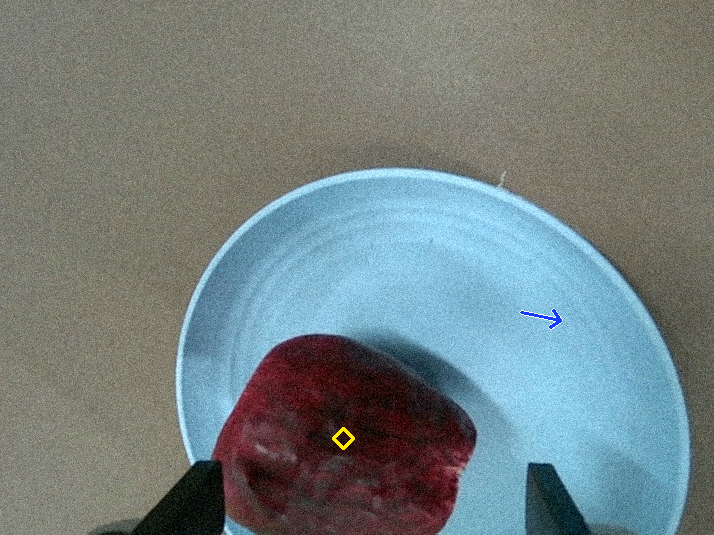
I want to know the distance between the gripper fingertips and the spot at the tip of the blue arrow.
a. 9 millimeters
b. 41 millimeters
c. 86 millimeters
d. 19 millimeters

c.

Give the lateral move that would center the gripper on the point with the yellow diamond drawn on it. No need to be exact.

left 8 millimeters

